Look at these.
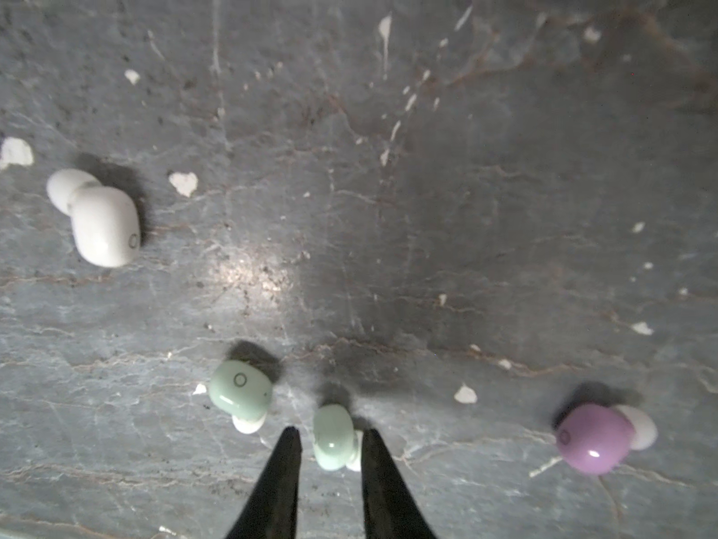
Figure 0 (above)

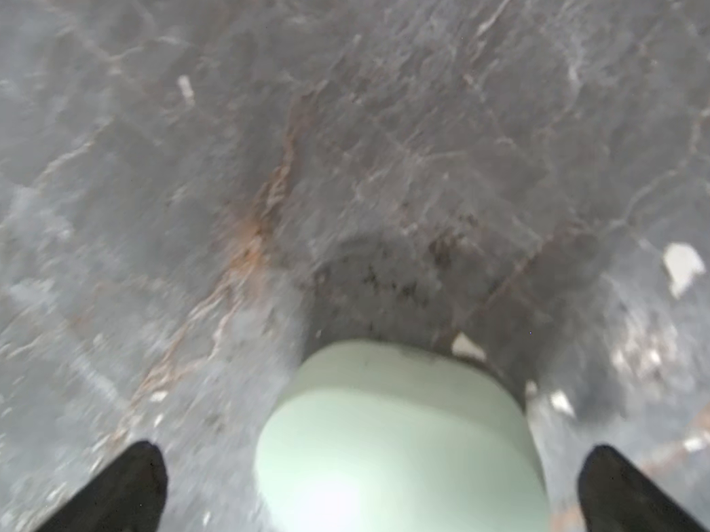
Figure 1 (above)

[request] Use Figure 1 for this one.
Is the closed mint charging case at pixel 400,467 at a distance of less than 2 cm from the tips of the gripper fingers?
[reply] Yes
